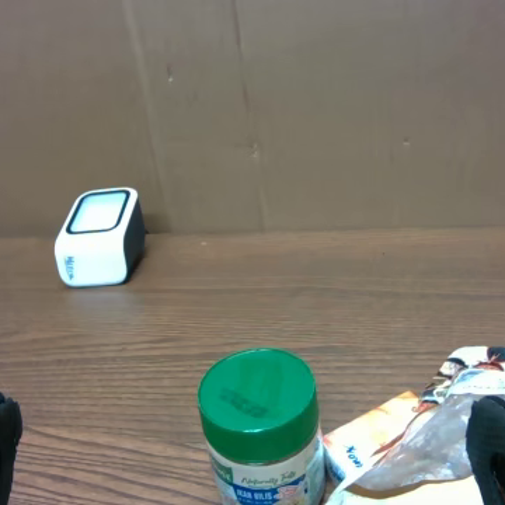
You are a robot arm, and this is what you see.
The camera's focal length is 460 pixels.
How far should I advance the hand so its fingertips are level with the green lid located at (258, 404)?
around 4.5 in
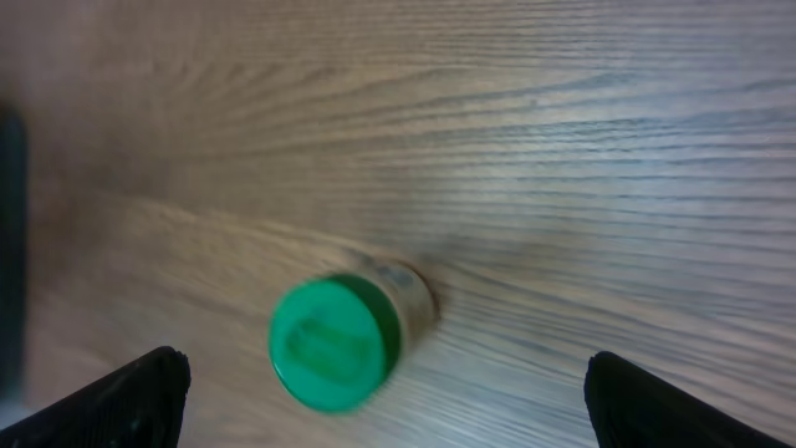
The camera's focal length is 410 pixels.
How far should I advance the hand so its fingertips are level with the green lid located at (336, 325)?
around 3.2 in
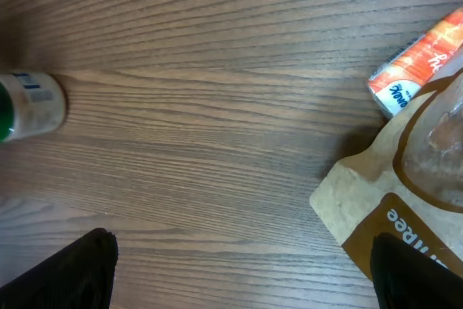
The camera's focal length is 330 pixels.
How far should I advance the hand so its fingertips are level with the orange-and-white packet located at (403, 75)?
around 5.7 in
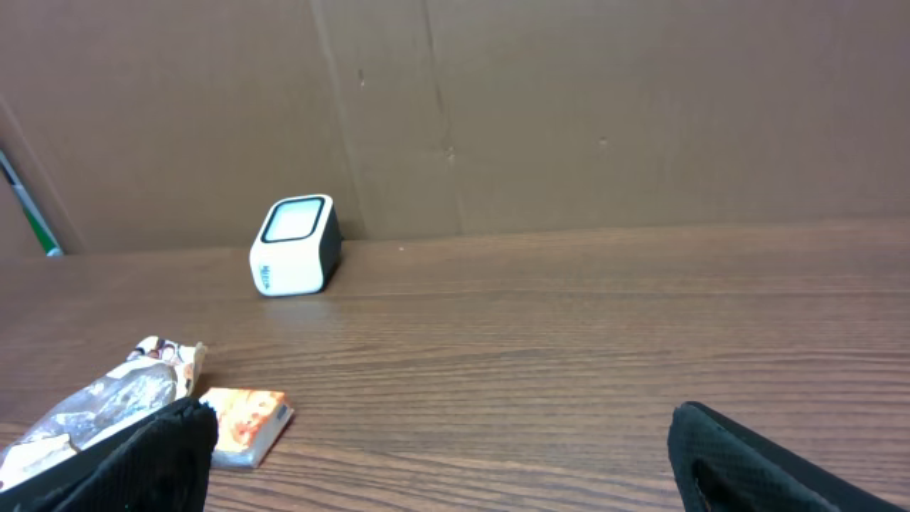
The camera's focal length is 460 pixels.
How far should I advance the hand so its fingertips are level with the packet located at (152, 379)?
around 9.5 in
